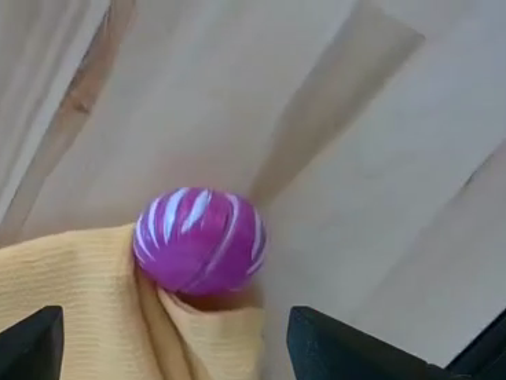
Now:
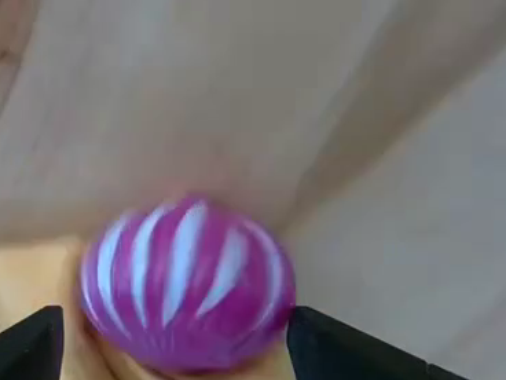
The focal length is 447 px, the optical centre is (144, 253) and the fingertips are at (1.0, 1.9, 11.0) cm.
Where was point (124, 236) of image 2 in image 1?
[159, 205]
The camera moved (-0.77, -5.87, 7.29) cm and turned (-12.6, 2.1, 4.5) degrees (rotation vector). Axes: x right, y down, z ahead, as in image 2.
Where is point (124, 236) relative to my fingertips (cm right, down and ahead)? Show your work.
Match in image 1: (159, 205)
Lens distortion: small
Without the rotation = (159, 205) rotated by (12.6, -2.1, -4.5) degrees = (135, 101)
Parallax in y = 101 - 236 = -135 px
Pixels from centre = 101 - 253 = -152 px
Depth = (focal length · move down - pixels from centre · move ahead) / parallax = (447 · (-5.87) - (-152) · 7.29) / (-135) = (-2623.89 - (-1108.08)) / (-135) = -1515.81 / (-135) = 11.2 cm
Right of the camera = (x - centre x) · depth / focal length = (124 - 144) · 11.2 / 447 = -0.5 cm
Down from the camera = (y - centre y) · depth / focal length = (236 - 253) · 11.2 / 447 = -0.4 cm
From the fingertips = (right, down, depth) - fingertips = (-0.5, -0.4, 11.2) - (1.0, 1.9, 11.0) = (-1.5, -2.3, 0.2) cm
Between the fingers? no
